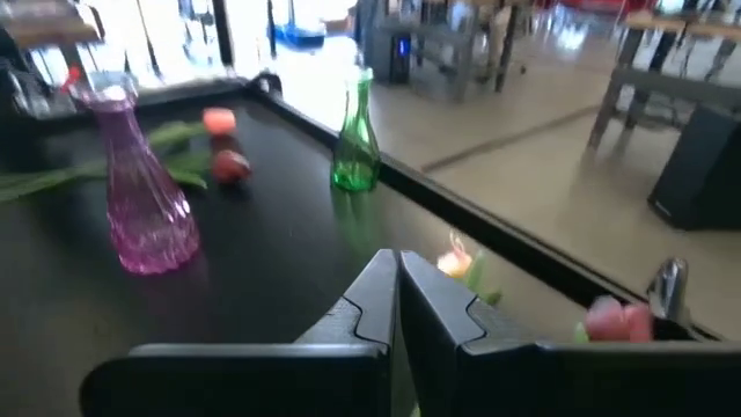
<question>How much approach distance remains between the fingertips and the pink tulip at [616, 323] (cm)? Round it. Tell me briefly.</question>
<answer>10 cm from the fingertips.</answer>
<question>What's the distance to the green vase from the camera position (cm)? Round it. Answer in a sentence.</question>
<answer>It's about 41 cm away.</answer>
<question>Need the left-right offset of the pink tulip at [616, 323] wrt the fingertips. Give it in cm. Round it. Tell me briefly.</question>
<answer>Close to 15 cm to the right.</answer>
